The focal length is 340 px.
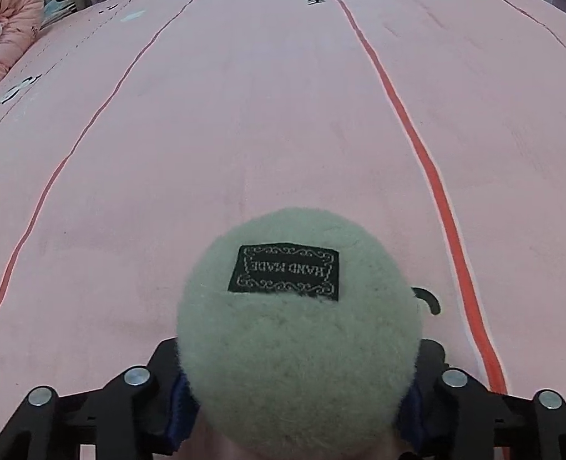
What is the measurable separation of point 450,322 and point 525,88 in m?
0.198

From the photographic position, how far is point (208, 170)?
0.581 ft

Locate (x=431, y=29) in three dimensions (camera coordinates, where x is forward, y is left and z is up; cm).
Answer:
(26.9, -14.3, 19.8)

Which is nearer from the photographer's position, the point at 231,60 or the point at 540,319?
the point at 540,319

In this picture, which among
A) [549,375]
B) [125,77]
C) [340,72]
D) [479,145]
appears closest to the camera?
[549,375]

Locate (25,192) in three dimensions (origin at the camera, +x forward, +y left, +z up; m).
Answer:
(0.212, 0.203, 0.030)

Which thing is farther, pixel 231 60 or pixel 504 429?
pixel 231 60

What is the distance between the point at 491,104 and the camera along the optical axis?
0.178 meters

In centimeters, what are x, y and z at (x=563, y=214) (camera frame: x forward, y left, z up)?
(11.9, -13.0, 0.8)

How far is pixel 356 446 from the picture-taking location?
72 mm

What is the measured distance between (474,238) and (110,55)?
491 mm

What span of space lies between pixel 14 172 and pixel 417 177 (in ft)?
1.062

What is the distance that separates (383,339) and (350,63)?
0.221m

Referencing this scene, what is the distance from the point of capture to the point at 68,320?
0.432 ft

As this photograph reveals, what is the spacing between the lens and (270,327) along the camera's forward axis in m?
0.075

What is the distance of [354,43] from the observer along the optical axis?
0.262 meters

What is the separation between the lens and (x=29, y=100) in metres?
0.373

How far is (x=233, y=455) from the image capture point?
8.8cm

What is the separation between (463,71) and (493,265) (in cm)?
17.0

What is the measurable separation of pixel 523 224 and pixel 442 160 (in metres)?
0.052

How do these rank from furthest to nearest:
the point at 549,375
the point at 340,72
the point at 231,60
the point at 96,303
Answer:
the point at 231,60, the point at 340,72, the point at 96,303, the point at 549,375

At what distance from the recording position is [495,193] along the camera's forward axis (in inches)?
5.29
